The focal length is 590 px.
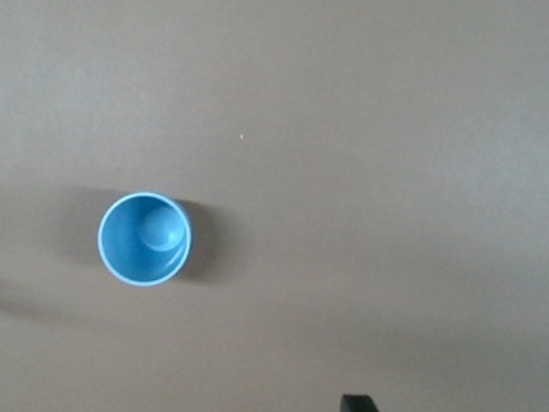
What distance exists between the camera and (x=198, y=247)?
0.598 metres

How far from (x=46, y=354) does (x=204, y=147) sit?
0.887 ft

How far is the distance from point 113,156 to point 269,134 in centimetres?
15.9

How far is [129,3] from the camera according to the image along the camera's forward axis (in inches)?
22.92

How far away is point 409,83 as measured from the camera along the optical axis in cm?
60.2

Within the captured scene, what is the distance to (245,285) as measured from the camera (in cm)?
60.2

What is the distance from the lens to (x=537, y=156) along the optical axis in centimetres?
61.2

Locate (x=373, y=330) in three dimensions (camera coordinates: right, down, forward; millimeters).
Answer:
(98, 124, 612)

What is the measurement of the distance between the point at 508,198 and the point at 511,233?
0.035 metres

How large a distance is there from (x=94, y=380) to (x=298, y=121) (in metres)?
0.339

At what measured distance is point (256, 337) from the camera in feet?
1.987

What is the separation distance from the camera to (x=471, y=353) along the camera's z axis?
61.8cm

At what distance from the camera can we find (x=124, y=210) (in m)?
0.549

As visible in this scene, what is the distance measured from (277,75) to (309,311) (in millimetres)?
238

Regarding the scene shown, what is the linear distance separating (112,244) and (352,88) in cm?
27.9

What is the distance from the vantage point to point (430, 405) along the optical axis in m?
0.618

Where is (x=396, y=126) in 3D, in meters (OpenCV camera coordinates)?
(0.119, -0.079, 0.603)

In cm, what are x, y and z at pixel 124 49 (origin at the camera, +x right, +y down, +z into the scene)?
(-15.2, -15.8, 58.4)
